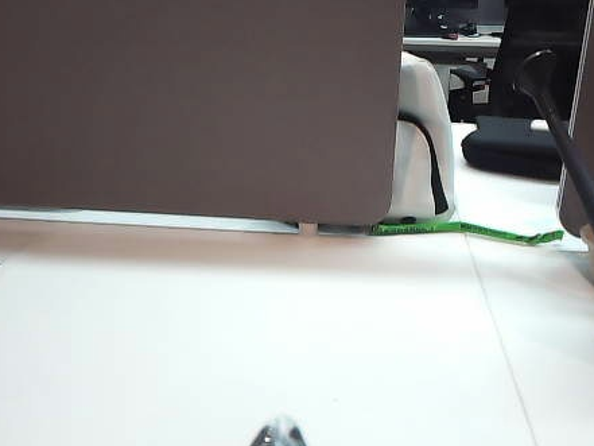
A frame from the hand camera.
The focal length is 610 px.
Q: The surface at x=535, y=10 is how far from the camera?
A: 306.1 cm
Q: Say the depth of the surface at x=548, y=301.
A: 63.2 cm
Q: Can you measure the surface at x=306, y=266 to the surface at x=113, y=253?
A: 22.2 cm
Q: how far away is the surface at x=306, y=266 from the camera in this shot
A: 69.8 cm
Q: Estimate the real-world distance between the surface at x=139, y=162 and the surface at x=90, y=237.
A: 10.9 cm
